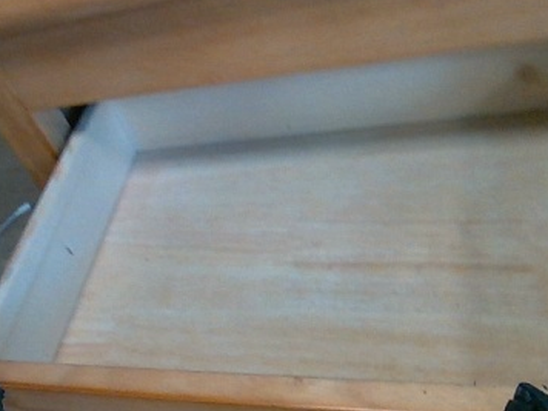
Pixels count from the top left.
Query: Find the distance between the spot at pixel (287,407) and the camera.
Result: Maybe 24.2 centimetres.
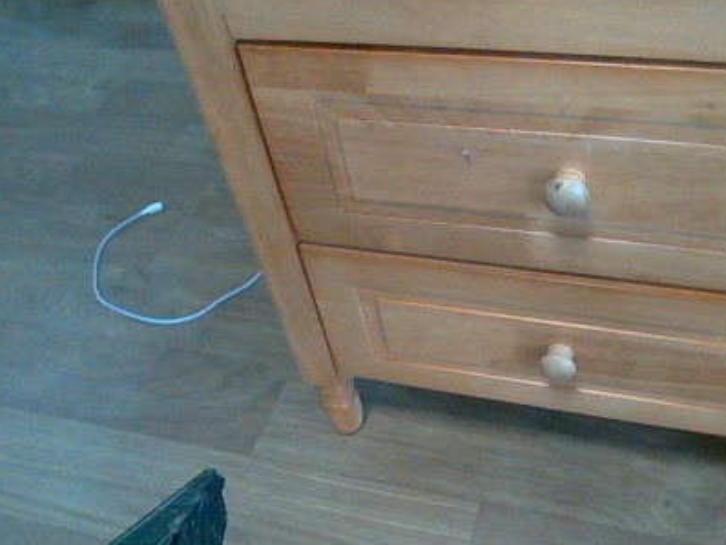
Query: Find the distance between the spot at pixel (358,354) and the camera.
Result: Maybe 59.6 centimetres.
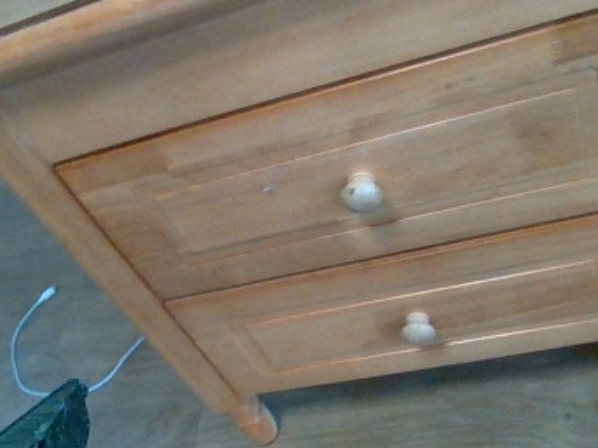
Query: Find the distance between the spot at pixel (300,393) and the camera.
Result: Maybe 76.0 centimetres.
